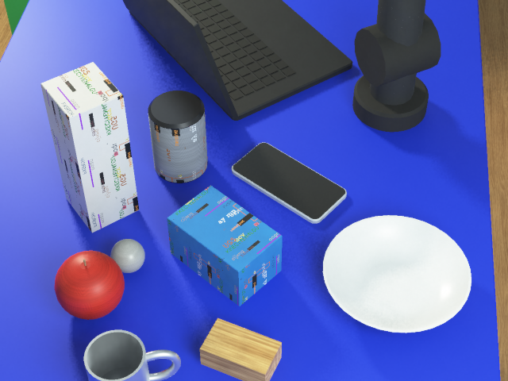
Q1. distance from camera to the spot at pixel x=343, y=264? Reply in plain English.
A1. Seen from the camera, the spot at pixel x=343, y=264 lies at a depth of 117.8 centimeters.

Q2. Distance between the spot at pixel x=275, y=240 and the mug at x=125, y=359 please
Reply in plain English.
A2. The spot at pixel x=275, y=240 and the mug at x=125, y=359 sit about 22.5 centimeters from each other.

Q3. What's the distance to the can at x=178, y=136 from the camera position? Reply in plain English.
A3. From the lens, the can at x=178, y=136 is about 122.2 centimeters away.

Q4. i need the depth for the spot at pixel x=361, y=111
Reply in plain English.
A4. The camera sees the spot at pixel x=361, y=111 at a depth of 135.7 centimeters.

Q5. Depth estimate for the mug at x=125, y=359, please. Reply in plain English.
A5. The photo places the mug at x=125, y=359 at a depth of 107.7 centimeters.

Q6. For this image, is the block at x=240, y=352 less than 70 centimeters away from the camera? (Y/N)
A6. N

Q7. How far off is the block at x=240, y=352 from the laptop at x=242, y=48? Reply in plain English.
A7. The straight-line distance between the laptop at x=242, y=48 and the block at x=240, y=352 is 56.9 centimeters.

